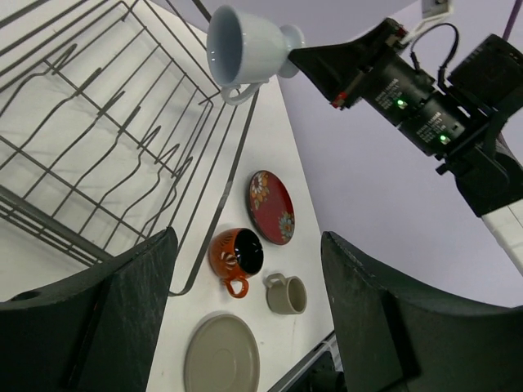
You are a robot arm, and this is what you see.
Tell me the name of whichever is farther from the gripper's fingertips, the cup or the rack seen at <118, 126>.
the cup

Advancing 10 cm: do the gripper fingertips pass the mug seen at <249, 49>? True or false?
false

In relation to the mug, is the rack seen at <118, 126> right or left in the image?
left

In the picture, does the path from the mug to the rack seen at <118, 126> go down or up?
down

